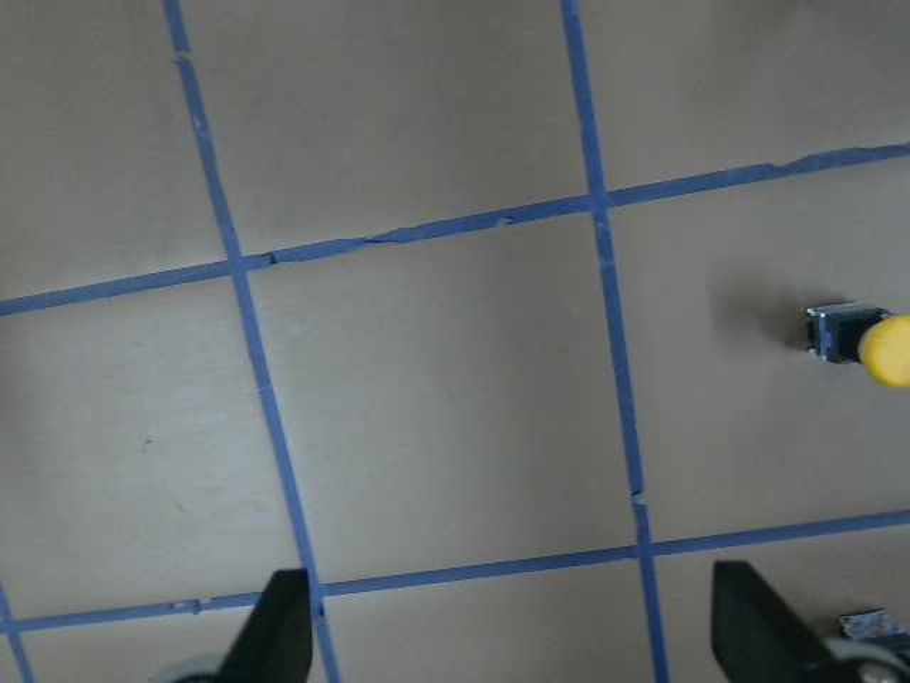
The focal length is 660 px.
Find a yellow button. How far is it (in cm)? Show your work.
Location: (886, 340)
Edges: (884, 320), (884, 383)
Size in the image = 383 - 320 = 63 px
Real size ~ 3.3 cm
Distance from the camera = focal length * real size / size in the image = 660 * 3.3 / 63 = 34.6 cm
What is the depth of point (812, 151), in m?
0.400
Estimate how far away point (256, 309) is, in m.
0.444
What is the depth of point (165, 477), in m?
0.474
